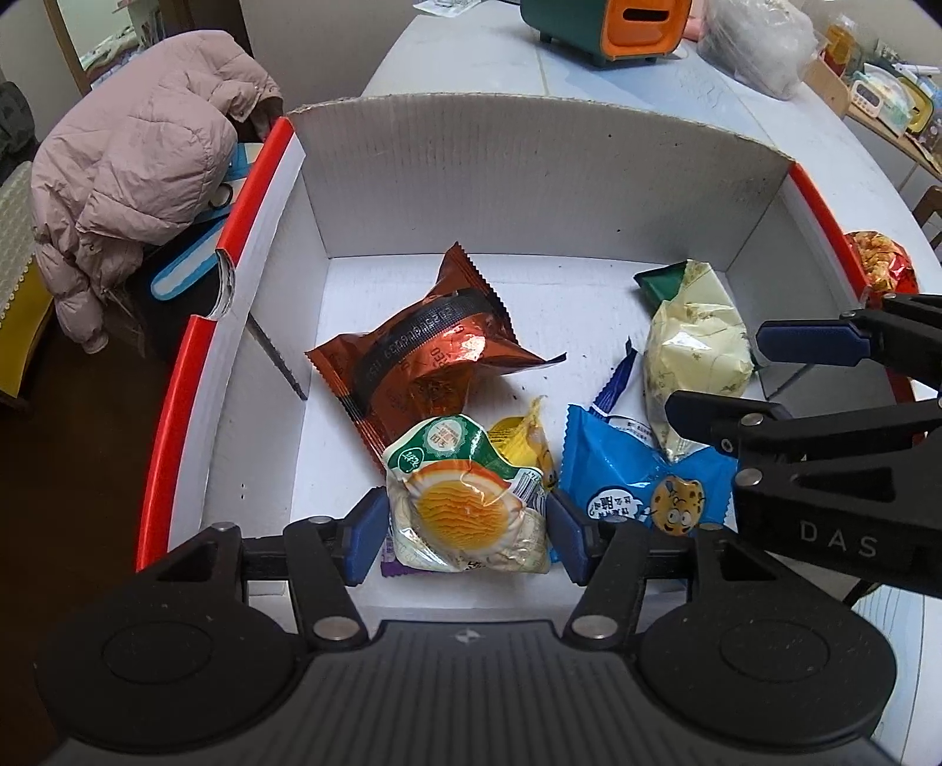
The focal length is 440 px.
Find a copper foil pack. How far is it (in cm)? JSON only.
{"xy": [424, 353], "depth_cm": 17.3}
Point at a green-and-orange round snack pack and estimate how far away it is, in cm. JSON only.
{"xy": [464, 507], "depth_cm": 13.4}
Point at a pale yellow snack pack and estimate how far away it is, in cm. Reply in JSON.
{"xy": [695, 347], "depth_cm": 17.3}
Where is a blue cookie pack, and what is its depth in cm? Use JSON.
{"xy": [642, 476], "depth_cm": 16.6}
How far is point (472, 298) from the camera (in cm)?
18.3
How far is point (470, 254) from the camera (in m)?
0.263
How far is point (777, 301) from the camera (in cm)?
21.0
